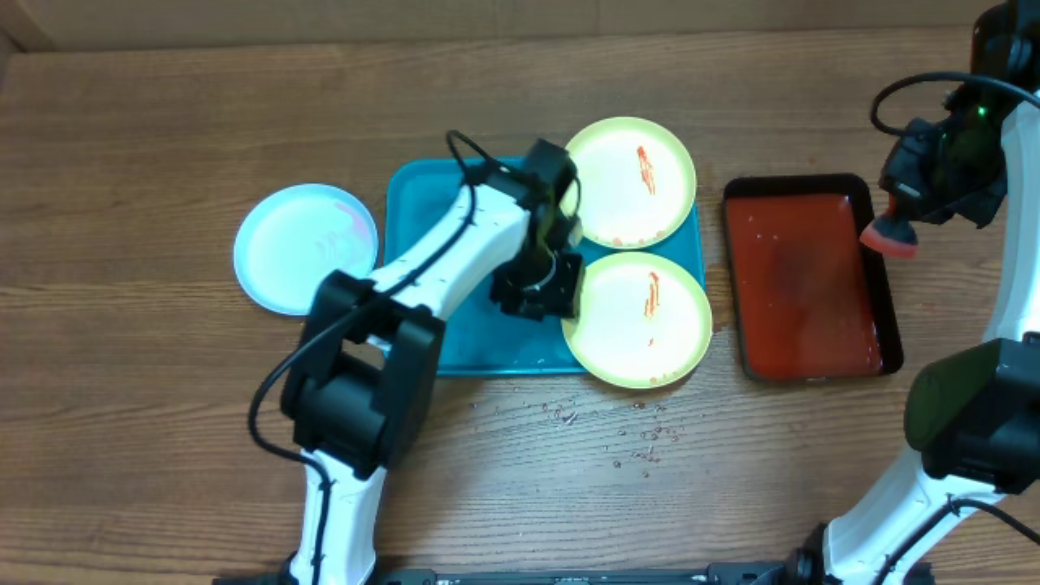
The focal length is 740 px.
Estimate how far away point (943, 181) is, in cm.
64.2
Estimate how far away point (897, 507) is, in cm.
57.5
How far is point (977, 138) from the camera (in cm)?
58.5
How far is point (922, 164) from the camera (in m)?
0.660
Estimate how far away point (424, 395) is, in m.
0.534
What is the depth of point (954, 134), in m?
0.611
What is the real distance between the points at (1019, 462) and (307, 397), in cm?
48.4
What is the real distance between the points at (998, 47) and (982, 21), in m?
0.104
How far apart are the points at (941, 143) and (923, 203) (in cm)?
6.2
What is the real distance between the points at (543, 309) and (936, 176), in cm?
39.7
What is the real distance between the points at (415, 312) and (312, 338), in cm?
7.5
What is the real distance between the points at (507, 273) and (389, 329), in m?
0.262
